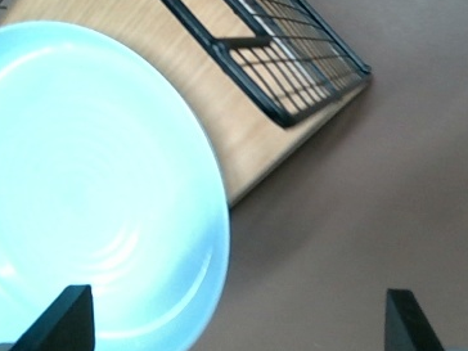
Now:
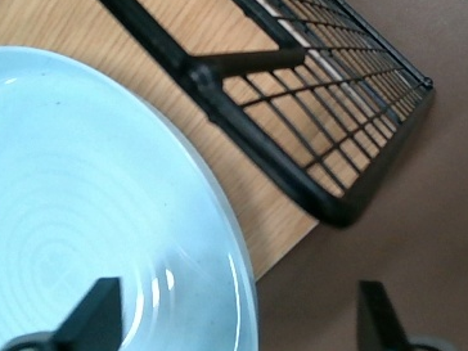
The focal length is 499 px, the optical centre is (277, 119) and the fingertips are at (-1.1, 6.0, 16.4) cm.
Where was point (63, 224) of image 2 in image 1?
[81, 159]
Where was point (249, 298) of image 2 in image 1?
[223, 214]
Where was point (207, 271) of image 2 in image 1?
[193, 196]
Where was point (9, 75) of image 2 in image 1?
[44, 43]
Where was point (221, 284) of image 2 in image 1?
[203, 203]
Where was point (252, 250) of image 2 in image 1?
[227, 179]
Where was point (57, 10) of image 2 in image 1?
out of view
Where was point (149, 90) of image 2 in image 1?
[155, 59]
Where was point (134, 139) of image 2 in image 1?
[143, 95]
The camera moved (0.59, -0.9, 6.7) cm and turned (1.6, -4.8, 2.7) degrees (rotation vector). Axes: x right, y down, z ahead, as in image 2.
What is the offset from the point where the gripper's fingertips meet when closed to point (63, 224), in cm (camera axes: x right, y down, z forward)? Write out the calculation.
Same point in image 1: (81, 159)
Lens distortion: small
Corrected for the turn = (81, 159) rotated by (-1.6, 4.8, -2.7) degrees = (130, 180)
Disparity in x = 130 − 63 = 67 px
Pixels from centre = 130 − 277 = -147 px
Depth = (focal length × move right − pixels from centre × move ahead) / disparity = (499 × 0.59 − (-147) × 6.7) / 67 = (294.41 − (-984.9)) / 67 = 1279.31 / 67 = 19.1 cm
Right of the camera = (x − centre x) × depth / focal length = (63 − 277) × 19.1 / 499 = -8.2 cm
Down from the camera = (y − centre y) × depth / focal length = (224 − 119) × 19.1 / 499 = 4.0 cm
Offset = (right, down, depth) − fingertips = (-8.2, 4.0, 19.1) − (-1.1, 6.0, 16.4) = (-7.1, -2.0, 2.7) cm
Between the fingers? no
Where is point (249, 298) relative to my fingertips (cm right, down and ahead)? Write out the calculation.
Same point in image 1: (223, 214)
Lens distortion: small
Corrected for the turn = (223, 214) rotated by (-1.6, 4.8, -2.7) degrees = (270, 229)
Disparity in y = 229 − 298 = -69 px
Pixels from centre = 229 − 119 = 110 px
Depth = (focal length × move down − pixels from centre × move ahead) / disparity = (499 × (-0.9) − 110 × 6.7) / (-69) = (-449.1 − 737) / (-69) = -1186.1 / (-69) = 17.2 cm
Right of the camera = (x − centre x) × depth / focal length = (249 − 277) × 17.2 / 499 = -1.0 cm
Down from the camera = (y − centre y) × depth / focal length = (298 − 119) × 17.2 / 499 = 6.2 cm
Offset = (right, down, depth) − fingertips = (-1.0, 6.2, 17.2) − (-1.1, 6.0, 16.4) = (0.1, 0.2, 0.8) cm
Between the fingers? maybe
